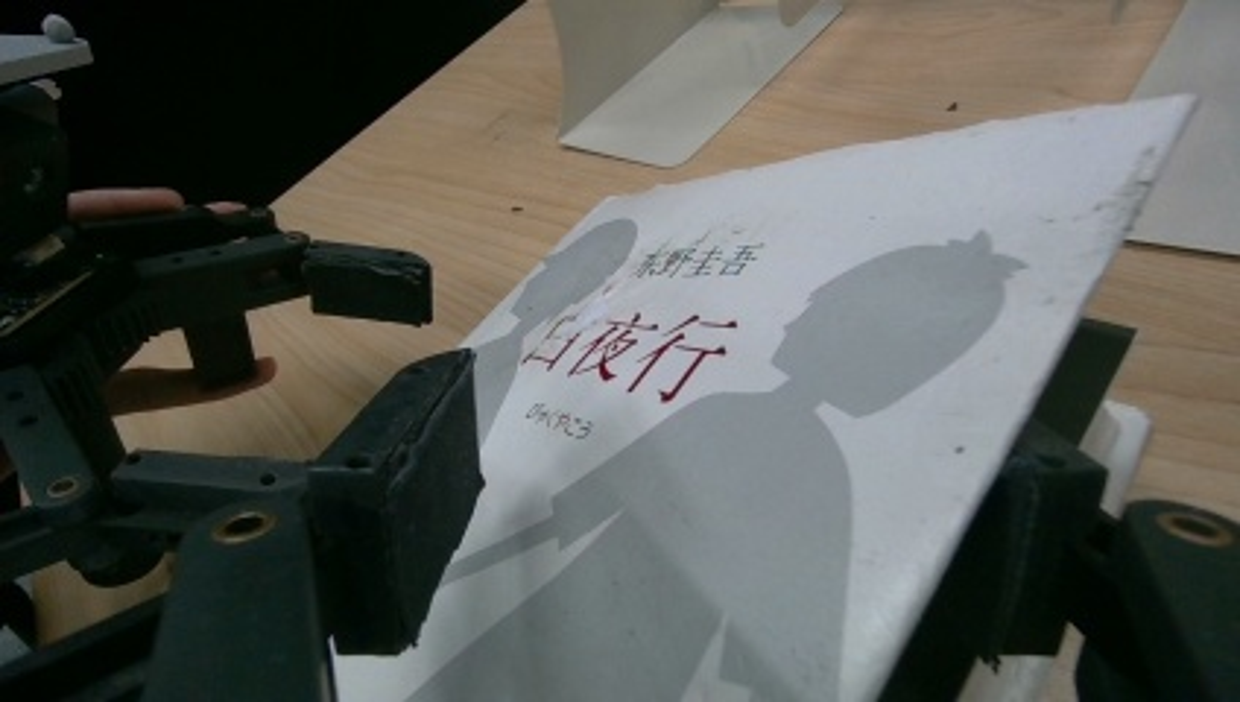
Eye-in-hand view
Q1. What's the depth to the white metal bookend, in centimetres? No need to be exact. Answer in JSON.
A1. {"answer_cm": 33}

